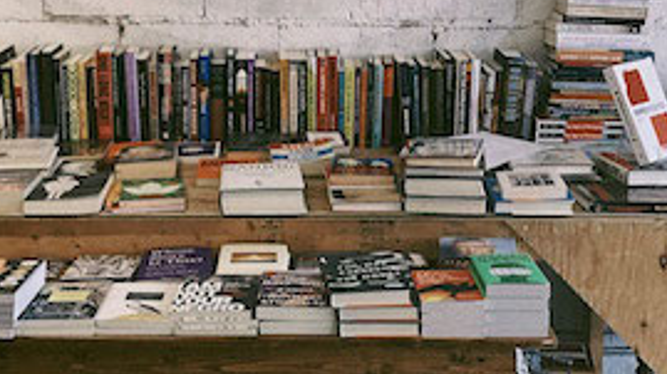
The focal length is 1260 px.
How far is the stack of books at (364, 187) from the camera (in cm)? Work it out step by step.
Edge pixels: (326, 184), (399, 184)
Physical size ≈ 16.6 cm
Size in pixels = 399 - 326 = 73 px
Distance from the camera = focal length * physical size / size in pixels = 1260 * 16.6 / 73 = 286.5 cm
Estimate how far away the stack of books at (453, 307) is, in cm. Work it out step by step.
Edge pixels: (416, 302), (485, 302)
Physical size ≈ 13.3 cm
Size in pixels = 485 - 416 = 69 px
Distance from the camera = focal length * physical size / size in pixels = 1260 * 13.3 / 69 = 242.9 cm
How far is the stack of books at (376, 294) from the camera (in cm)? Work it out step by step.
Edge pixels: (321, 265), (420, 265)
Physical size ≈ 19.1 cm
Size in pixels = 420 - 321 = 99 px
Distance from the camera = focal length * physical size / size in pixels = 1260 * 19.1 / 99 = 243.1 cm
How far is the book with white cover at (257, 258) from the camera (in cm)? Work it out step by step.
Edge pixels: (217, 260), (290, 260)
Physical size ≈ 15.5 cm
Size in pixels = 290 - 217 = 73 px
Distance from the camera = focal length * physical size / size in pixels = 1260 * 15.5 / 73 = 267.5 cm
